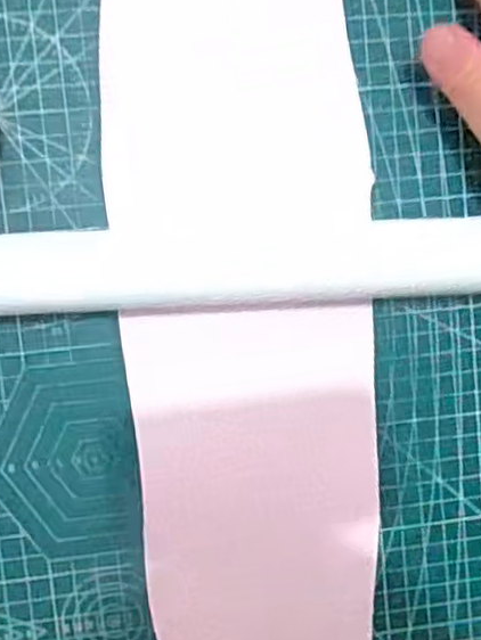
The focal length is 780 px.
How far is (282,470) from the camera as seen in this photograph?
1.174ft

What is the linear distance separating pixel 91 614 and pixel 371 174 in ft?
0.761

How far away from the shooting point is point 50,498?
0.341 m

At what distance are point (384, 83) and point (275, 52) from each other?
49 millimetres

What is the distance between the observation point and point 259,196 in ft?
1.144

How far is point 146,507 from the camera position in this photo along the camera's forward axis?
0.343 metres

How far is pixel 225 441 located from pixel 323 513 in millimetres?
57

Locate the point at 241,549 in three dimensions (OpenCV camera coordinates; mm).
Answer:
(0, 106, 357)

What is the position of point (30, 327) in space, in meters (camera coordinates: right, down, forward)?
(-0.090, 0.003, 0.336)

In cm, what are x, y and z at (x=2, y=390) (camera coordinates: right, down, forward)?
(-10.2, 3.0, 33.7)

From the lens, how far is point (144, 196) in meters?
0.339

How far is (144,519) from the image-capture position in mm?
343

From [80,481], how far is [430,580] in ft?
0.557

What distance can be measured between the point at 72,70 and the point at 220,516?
20.5 centimetres

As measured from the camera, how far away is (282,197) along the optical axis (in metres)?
0.349

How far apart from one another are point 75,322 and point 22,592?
0.122 metres

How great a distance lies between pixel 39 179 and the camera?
0.332 m

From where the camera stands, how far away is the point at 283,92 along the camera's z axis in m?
0.345
